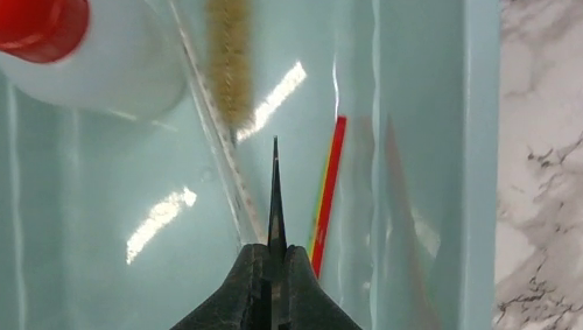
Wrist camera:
**Tell me which of point (407, 194) and point (335, 153) is more distant from the lens.**
Point (335, 153)

**What's the as-the-crow-flies distance from point (335, 153) to point (407, 194)? Round it. Say it as you would aloud.**
Eight centimetres

**How much distance separates the camera from point (217, 68)? Round it. Say it as you would aloud.**
Twenty-eight centimetres

**Which is nearer in depth, point (450, 149) or point (20, 268)?**
Point (450, 149)

**Let me know the depth of point (203, 23). Round it. Say it as you would aloud.**
Twenty-eight centimetres

